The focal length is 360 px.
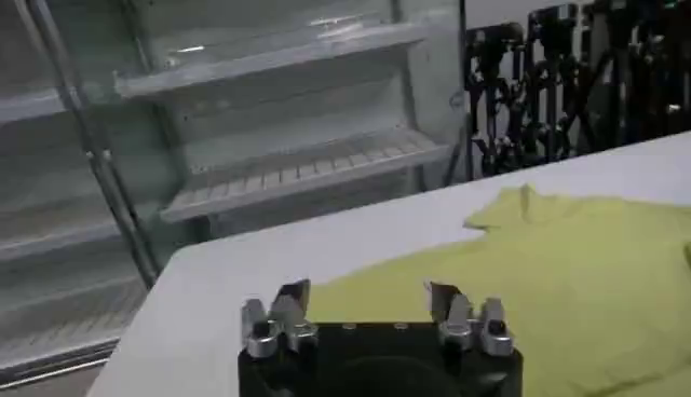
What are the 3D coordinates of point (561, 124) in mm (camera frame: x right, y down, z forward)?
(862, -314, 1416)

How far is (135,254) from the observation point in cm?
96.7

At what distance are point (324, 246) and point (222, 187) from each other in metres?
0.720

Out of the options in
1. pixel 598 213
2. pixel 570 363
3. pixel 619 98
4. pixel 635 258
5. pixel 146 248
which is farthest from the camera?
pixel 619 98

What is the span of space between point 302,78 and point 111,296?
1.100 meters

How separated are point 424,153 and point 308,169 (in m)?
0.377

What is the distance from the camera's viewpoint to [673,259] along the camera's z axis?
1.257ft

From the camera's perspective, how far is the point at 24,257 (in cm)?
132.0

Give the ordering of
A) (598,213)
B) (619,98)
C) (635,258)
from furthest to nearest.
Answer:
(619,98) > (598,213) > (635,258)

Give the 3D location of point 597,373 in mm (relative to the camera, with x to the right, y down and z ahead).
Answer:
(198, 135, 279)

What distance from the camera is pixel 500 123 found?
4.039 feet

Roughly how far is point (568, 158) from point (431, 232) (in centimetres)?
110.1

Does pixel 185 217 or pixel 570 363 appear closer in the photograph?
pixel 570 363

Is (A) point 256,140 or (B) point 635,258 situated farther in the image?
(A) point 256,140

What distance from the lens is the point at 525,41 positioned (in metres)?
1.196

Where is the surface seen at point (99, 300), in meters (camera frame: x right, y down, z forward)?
(-0.930, 0.367, 1.331)

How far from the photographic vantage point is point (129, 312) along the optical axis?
4.026 feet

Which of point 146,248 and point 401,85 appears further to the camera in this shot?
point 401,85

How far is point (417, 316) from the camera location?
0.377 meters

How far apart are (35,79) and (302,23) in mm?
919

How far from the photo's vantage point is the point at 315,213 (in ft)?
4.822

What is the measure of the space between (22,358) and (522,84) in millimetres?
1765

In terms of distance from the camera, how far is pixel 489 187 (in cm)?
64.4
